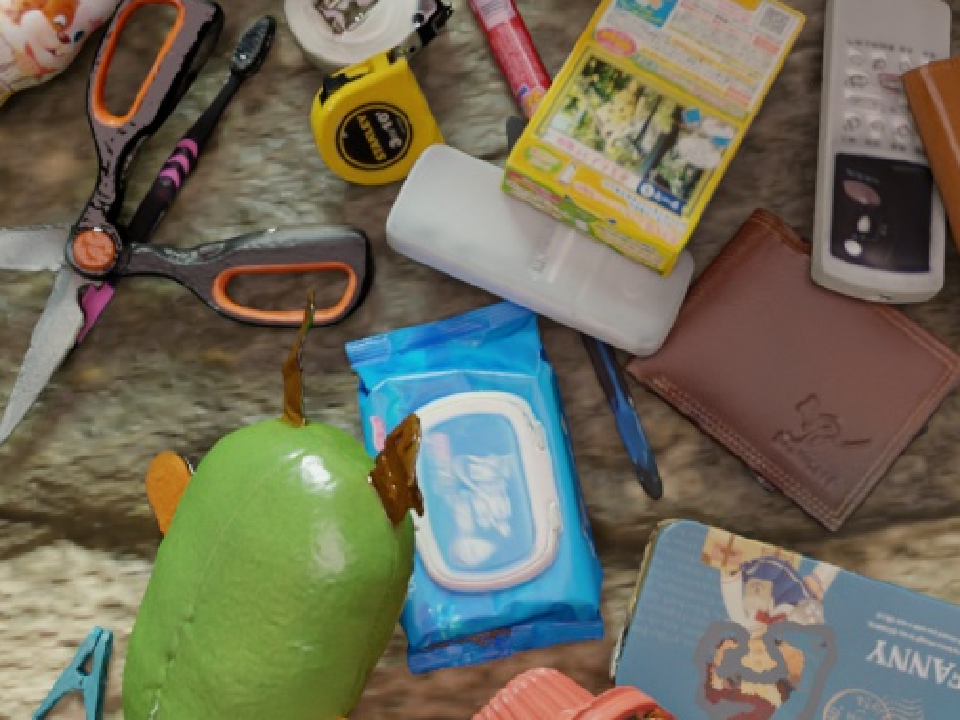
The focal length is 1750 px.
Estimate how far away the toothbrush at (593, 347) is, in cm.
81.0
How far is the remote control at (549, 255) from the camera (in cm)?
78.7
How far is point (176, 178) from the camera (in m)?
0.812
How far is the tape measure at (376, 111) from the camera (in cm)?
80.4
